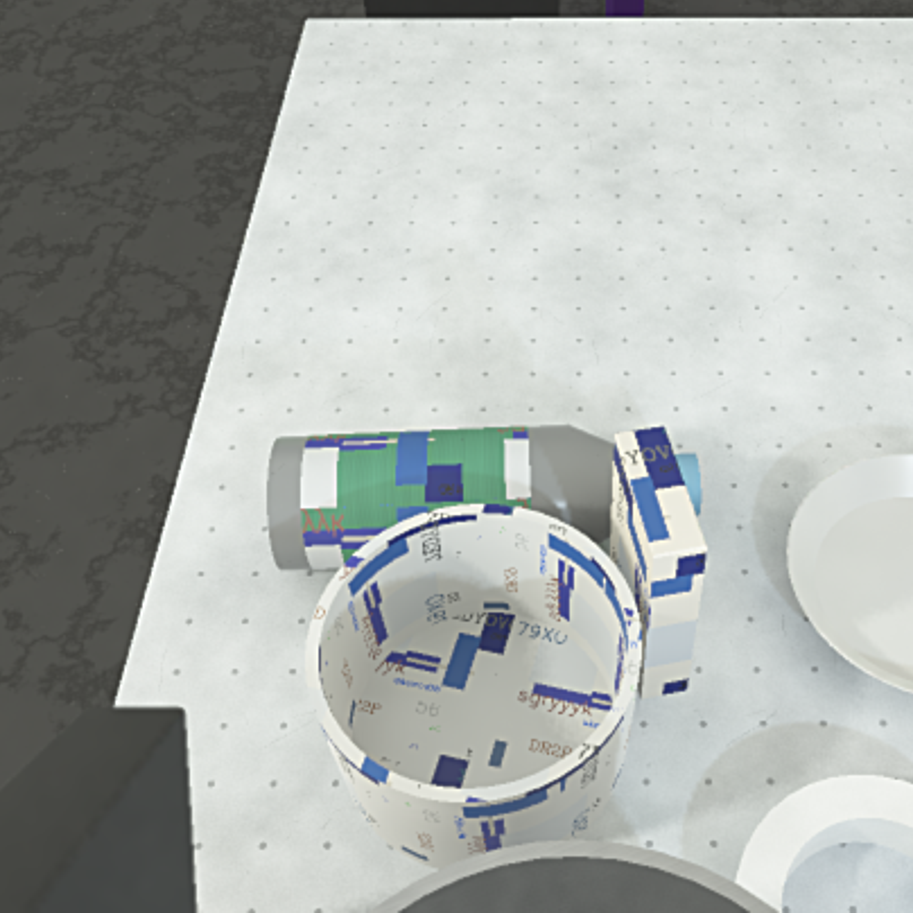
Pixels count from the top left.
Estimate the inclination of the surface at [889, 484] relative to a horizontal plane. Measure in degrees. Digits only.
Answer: 47
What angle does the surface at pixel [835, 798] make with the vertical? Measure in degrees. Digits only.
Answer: 90
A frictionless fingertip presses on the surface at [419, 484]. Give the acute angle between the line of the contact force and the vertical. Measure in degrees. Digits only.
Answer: 27
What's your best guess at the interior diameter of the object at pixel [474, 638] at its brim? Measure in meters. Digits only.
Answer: 0.120
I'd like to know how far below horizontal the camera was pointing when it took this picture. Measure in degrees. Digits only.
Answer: 51
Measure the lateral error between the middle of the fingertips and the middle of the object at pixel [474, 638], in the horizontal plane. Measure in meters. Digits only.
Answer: 0.202
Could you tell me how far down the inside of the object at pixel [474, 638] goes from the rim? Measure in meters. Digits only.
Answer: 0.072
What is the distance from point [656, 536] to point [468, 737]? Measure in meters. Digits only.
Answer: 0.135
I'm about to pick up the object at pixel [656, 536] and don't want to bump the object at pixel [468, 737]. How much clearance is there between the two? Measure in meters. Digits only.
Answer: 0.005
